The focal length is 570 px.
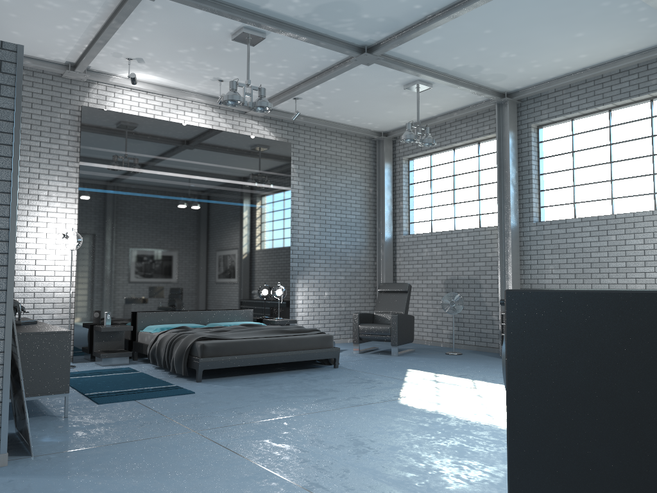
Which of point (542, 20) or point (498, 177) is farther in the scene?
point (498, 177)

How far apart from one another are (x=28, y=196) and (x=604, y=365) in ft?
26.8

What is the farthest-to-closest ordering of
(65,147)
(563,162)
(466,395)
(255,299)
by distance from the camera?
(255,299)
(563,162)
(65,147)
(466,395)

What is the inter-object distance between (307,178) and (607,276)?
5.10 meters

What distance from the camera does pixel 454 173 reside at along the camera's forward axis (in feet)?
33.0

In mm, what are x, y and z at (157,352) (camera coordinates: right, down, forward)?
(-2080, 1284, 6921)

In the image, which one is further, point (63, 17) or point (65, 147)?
point (65, 147)

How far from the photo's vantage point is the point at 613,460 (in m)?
0.53

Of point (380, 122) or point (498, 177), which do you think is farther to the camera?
point (380, 122)

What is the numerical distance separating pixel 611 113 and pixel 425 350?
4446 millimetres

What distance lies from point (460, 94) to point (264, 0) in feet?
12.9

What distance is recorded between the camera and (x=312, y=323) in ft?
33.0

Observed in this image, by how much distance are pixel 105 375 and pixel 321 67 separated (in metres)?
4.77

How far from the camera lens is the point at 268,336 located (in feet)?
22.4

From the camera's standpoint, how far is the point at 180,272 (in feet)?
27.9

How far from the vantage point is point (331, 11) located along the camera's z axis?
615 centimetres

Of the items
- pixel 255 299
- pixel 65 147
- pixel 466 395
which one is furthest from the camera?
pixel 255 299

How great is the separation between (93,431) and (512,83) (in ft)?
23.4

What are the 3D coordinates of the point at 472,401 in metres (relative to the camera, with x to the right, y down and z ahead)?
(1.31, 1.41, 5.19)

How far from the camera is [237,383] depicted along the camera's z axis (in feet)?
20.0

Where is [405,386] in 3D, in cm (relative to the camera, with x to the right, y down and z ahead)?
(80, 146, 597)

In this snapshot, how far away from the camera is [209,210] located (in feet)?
29.0

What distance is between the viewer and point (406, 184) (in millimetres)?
10904
